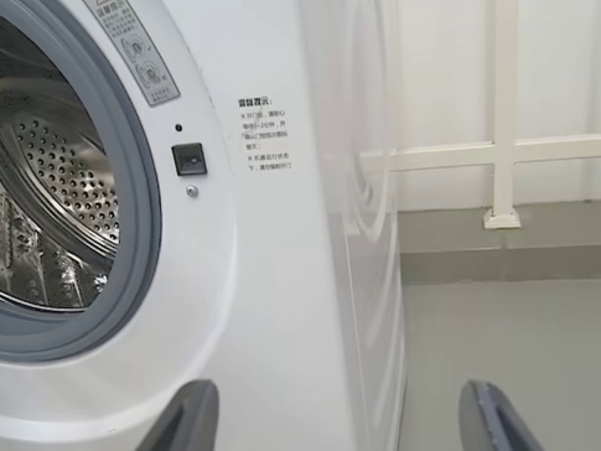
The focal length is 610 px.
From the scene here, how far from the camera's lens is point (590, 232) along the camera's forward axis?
114.6 cm

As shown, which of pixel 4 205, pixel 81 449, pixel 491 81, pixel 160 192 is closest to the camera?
pixel 160 192

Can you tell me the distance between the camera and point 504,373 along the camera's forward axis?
0.873m

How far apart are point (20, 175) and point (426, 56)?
0.730m

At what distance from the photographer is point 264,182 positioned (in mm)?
400

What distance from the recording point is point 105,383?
51.9 centimetres

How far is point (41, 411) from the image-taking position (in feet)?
1.793

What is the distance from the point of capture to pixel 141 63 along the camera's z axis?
0.405m

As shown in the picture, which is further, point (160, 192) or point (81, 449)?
point (81, 449)

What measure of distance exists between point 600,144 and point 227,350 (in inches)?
35.45

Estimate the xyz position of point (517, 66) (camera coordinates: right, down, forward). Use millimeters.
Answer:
(385, -282, 1118)

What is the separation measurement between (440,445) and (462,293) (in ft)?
1.424

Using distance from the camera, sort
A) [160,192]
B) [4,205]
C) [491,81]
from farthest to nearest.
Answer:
[491,81] > [4,205] > [160,192]

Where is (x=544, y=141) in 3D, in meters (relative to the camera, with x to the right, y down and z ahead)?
(0.433, -0.148, 1.101)

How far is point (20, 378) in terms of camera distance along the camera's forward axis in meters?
0.540

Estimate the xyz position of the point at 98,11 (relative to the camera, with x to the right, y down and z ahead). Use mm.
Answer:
(-126, -132, 398)

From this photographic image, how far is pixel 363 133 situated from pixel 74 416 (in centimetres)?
35.9

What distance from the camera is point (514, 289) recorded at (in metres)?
1.113

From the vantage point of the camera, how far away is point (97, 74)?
413 millimetres

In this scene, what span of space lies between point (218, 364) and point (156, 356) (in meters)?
0.064

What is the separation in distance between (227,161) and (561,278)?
35.93 inches

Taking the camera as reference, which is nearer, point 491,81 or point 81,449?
point 81,449
